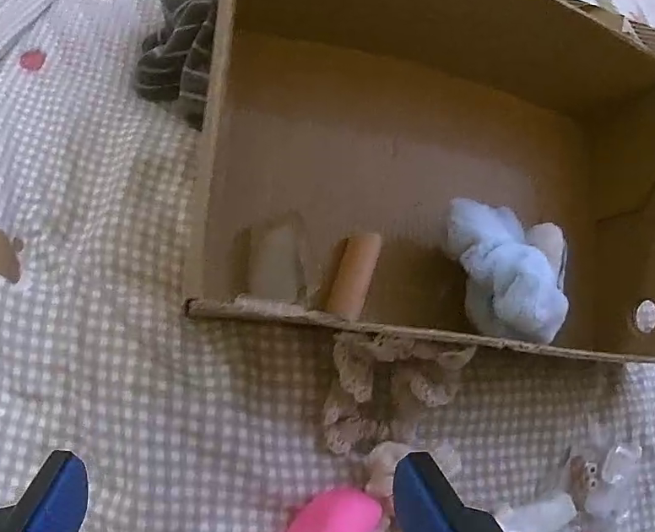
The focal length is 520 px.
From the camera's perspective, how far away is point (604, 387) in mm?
288

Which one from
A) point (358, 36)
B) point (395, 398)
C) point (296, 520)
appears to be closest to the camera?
point (296, 520)

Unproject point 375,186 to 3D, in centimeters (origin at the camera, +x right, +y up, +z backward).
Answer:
(2.8, 4.6, -30.0)

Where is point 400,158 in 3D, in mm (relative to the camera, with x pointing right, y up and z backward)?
(45, 65, -309)

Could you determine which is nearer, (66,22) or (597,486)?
(597,486)

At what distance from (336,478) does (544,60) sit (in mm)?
277

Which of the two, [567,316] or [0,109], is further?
[567,316]

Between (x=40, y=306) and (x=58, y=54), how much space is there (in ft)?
0.686

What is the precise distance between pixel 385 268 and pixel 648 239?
7.24 inches

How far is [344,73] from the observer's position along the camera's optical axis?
0.309 m

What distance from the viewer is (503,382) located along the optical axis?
0.876 feet

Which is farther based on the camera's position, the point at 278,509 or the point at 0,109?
the point at 0,109

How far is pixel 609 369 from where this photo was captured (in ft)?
0.974

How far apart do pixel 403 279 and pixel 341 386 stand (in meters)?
0.084

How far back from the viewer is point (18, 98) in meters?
0.285

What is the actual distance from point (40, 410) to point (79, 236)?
0.099 m

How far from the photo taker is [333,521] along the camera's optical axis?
18.8 centimetres

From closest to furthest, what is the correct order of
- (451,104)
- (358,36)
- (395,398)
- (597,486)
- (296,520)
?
(296,520) < (395,398) < (597,486) < (358,36) < (451,104)

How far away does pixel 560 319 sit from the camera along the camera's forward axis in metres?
0.254

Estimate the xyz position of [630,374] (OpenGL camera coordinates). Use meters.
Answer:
(0.204, -0.064, -0.298)

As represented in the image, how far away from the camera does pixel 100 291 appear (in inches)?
8.91

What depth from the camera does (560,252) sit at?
11.12 inches

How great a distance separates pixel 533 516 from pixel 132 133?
30.8 cm
